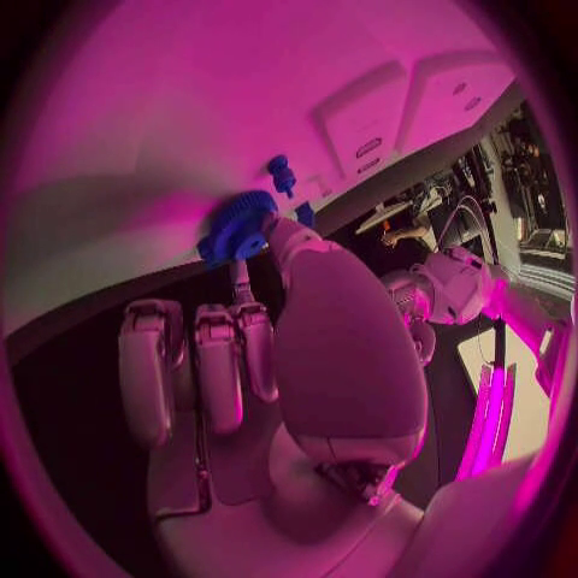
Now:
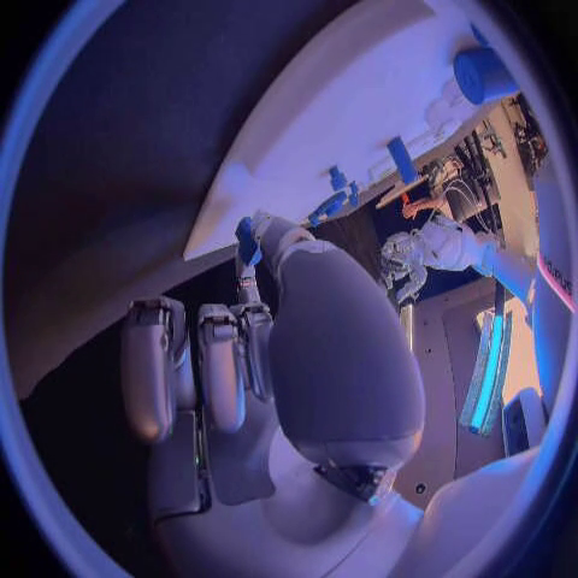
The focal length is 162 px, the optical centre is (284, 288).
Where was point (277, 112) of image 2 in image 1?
out of view
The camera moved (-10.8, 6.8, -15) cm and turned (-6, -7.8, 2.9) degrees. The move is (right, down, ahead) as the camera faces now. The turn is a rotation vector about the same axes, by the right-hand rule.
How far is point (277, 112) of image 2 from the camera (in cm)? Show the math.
In image 1: out of view, so can't triangulate
Depth: about 5.5 cm
